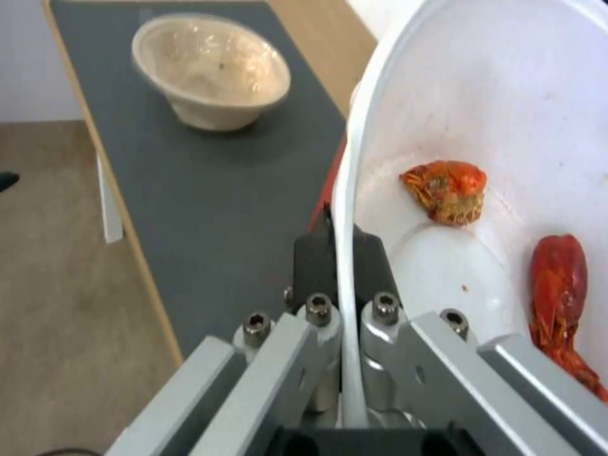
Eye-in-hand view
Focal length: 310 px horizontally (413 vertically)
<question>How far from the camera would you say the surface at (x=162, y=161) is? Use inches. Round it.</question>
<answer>16 inches</answer>
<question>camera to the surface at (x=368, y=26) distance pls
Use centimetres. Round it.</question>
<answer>73 centimetres</answer>
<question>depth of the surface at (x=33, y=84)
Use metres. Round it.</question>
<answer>1.14 metres</answer>
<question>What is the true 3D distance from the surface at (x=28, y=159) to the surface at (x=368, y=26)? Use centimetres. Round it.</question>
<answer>127 centimetres</answer>
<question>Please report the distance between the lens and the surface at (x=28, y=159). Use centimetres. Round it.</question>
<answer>115 centimetres</answer>
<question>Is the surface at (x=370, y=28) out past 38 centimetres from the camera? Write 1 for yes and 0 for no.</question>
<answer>1</answer>
